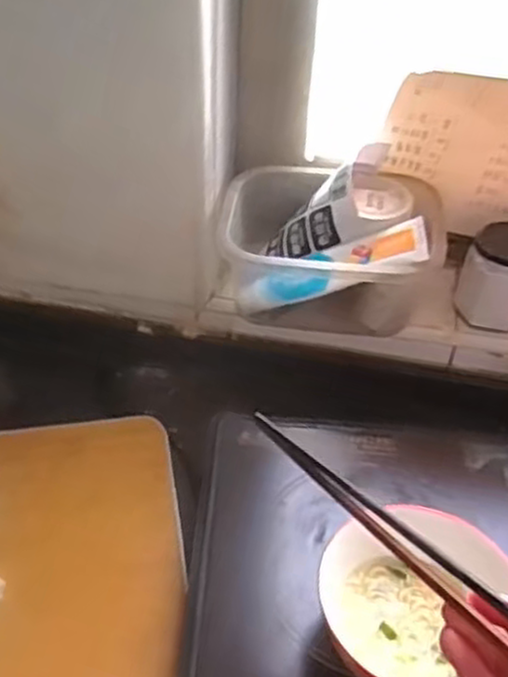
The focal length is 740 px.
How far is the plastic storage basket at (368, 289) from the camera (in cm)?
69.7
